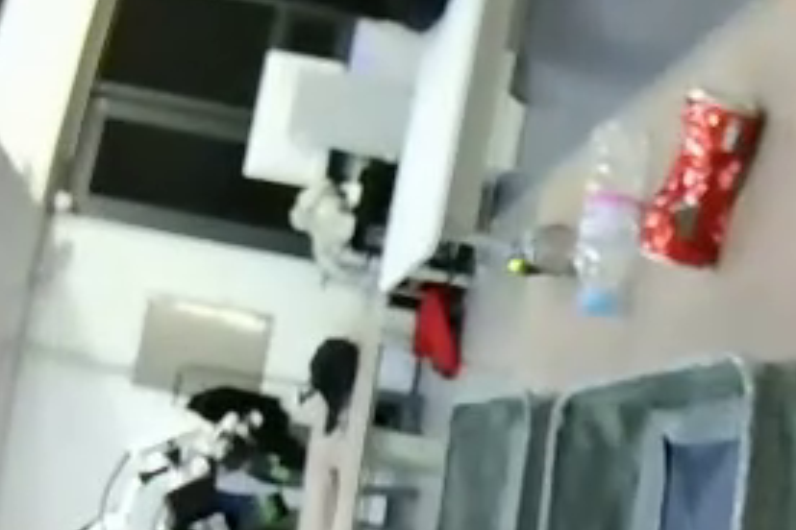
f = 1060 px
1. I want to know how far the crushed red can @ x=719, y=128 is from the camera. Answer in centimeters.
Its depth is about 70.5 centimeters.
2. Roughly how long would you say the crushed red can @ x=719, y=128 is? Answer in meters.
It's about 0.122 meters long.
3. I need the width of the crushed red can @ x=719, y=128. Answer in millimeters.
Looks like 49 millimeters.
